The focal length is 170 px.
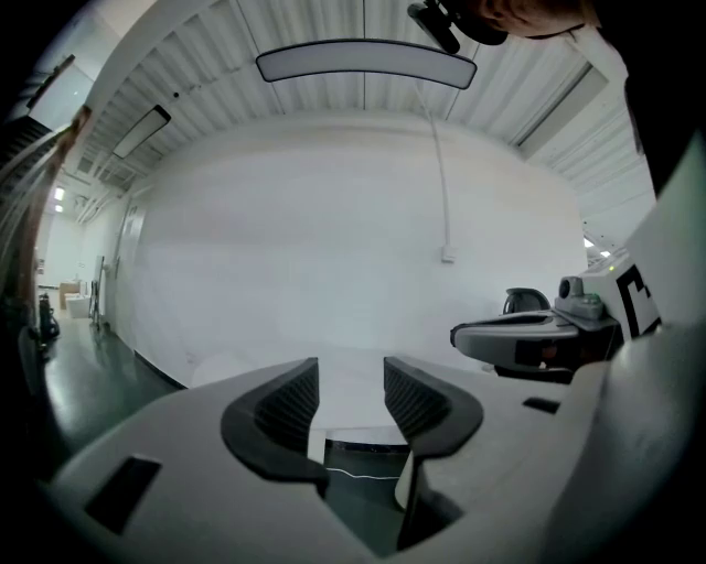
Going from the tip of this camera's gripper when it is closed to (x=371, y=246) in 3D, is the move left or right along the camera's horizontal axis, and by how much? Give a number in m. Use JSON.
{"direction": "right", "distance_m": 0.117}

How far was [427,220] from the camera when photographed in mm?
1008

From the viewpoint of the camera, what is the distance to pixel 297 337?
0.956m

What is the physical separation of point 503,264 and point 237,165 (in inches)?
90.11

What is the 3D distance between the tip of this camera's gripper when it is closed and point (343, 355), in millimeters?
887

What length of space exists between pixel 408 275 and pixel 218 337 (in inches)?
53.79

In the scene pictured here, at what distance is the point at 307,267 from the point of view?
100.2cm

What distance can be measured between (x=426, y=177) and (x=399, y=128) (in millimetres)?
568

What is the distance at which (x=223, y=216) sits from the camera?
3.462 ft

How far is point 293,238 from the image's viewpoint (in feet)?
3.353

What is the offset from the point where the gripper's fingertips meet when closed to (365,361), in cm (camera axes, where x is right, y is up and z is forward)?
(7.4, -41.2, 76.0)

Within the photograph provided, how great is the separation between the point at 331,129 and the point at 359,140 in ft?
0.914

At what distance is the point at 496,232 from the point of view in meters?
0.990

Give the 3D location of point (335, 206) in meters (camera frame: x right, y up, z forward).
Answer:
(-0.099, 0.481, 1.035)

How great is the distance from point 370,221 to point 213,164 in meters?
1.619

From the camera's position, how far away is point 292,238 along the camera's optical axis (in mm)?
1022

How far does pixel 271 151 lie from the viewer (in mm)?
1098

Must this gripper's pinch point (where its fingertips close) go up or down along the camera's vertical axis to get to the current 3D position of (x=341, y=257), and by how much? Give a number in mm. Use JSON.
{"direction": "up", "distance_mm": 189}

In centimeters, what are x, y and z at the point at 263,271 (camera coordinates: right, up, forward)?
(-57.3, 5.1, 100.6)

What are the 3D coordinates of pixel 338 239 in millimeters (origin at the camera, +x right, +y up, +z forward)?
(-80, 249, 1013)

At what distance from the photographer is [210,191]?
3.559 ft

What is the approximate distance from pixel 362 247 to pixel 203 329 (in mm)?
1308
